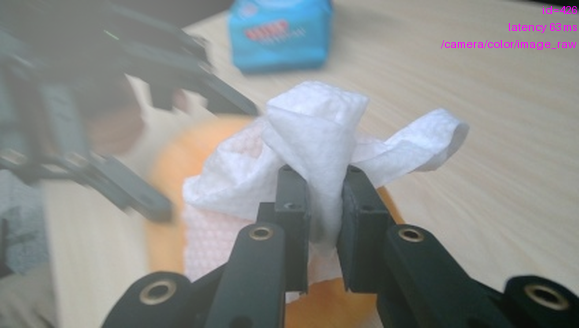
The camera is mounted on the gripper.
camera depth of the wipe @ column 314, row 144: 8 centimeters
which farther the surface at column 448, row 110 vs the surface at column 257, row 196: The surface at column 448, row 110
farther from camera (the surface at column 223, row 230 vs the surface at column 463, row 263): The surface at column 463, row 263
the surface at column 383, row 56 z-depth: 35 centimeters
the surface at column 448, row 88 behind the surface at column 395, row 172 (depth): 19 centimeters
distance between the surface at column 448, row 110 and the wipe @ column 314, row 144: 24 centimeters
